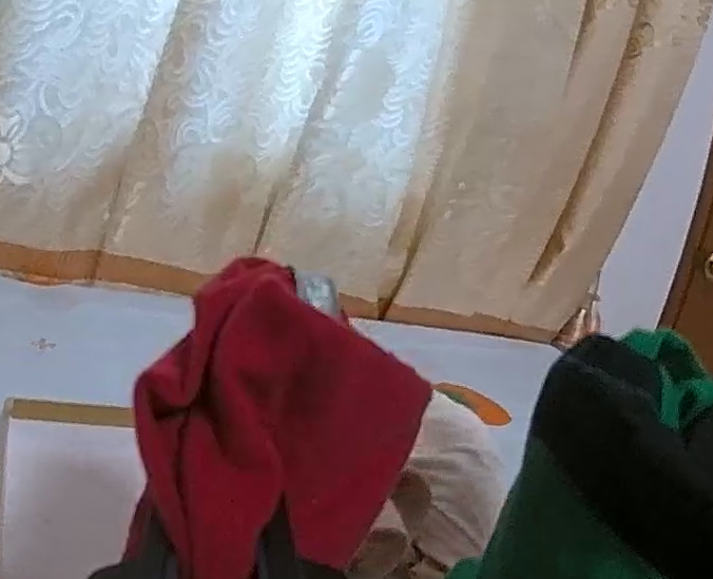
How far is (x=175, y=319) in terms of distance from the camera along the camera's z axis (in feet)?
1.929

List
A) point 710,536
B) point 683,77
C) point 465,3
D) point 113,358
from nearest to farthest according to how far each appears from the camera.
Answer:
point 710,536, point 113,358, point 465,3, point 683,77

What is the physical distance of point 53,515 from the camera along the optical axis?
0.275 meters

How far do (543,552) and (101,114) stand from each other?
0.542 m

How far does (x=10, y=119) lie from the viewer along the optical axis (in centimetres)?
49.9

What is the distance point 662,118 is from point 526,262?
0.312m

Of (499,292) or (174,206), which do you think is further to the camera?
(499,292)

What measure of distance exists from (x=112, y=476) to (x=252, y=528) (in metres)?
0.259

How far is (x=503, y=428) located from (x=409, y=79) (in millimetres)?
364

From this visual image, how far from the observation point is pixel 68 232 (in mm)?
574

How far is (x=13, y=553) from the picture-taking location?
0.787 ft

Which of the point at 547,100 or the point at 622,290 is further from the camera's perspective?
the point at 622,290

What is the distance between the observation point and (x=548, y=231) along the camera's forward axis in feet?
2.720

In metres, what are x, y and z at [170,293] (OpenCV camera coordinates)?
(-0.191, 0.003, 0.647)

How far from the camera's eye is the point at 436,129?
71.5cm

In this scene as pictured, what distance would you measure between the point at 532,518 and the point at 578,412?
1.07 inches

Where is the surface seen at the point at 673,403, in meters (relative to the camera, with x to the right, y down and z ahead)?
(0.064, 0.020, 0.116)

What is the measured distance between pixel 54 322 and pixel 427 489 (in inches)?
13.81

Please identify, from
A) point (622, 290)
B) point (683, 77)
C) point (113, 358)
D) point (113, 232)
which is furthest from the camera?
point (622, 290)

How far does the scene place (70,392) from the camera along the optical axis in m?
0.397

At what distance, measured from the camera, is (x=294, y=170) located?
25.72 inches

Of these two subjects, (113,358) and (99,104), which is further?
(99,104)

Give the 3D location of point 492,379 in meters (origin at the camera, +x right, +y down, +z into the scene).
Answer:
(0.150, 0.095, 0.693)
